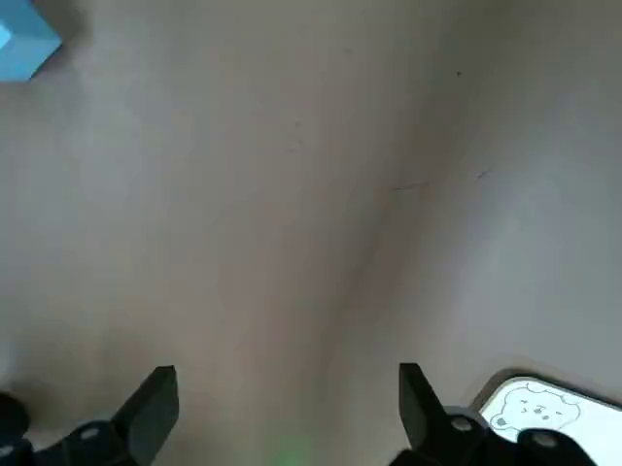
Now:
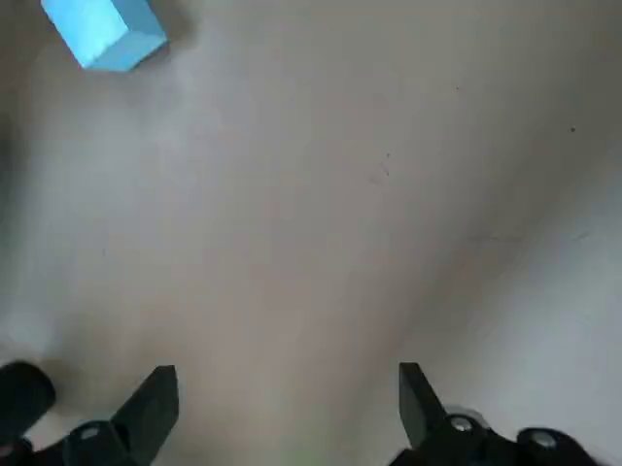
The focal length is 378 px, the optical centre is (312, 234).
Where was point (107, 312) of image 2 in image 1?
[64, 324]
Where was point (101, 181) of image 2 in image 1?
[29, 195]
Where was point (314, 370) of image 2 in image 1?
[274, 342]
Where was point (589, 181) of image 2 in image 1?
[482, 120]
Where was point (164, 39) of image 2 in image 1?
[59, 42]
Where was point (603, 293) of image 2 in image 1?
[515, 222]
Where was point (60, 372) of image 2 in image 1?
[31, 393]
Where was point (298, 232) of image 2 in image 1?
[230, 213]
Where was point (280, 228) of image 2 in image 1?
[212, 212]
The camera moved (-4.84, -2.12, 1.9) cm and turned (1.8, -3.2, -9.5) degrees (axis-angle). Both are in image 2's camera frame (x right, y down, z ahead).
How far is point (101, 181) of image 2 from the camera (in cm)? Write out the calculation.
Match in image 1: (29, 195)
Lens distortion: small
Corrected for the turn = (29, 195) rotated by (-1.8, 3.2, 9.5) degrees = (70, 166)
Shift in x = 70 − 101 = -31 px
Pixels from centre = 70 − 312 = -242 px
Depth = (focal length × move right − pixels from centre × move ahead) / shift = (378 × (-4.84) − (-242) × 1.9) / (-31) = (-1829.52 − (-459.8)) / (-31) = -1369.72 / (-31) = 44.2 cm
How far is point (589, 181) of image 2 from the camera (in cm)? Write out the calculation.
Match in image 1: (482, 120)
Lens distortion: small
Corrected for the turn = (482, 120) rotated by (-1.8, 3.2, 9.5) degrees = (523, 162)
Shift in x = 523 − 589 = -66 px
Pixels from centre = 523 − 312 = 211 px
Depth = (focal length × move right − pixels from centre × move ahead) / shift = (378 × (-4.84) − 211 × 1.9) / (-66) = (-1829.52 − 400.9) / (-66) = -2230.42 / (-66) = 33.8 cm
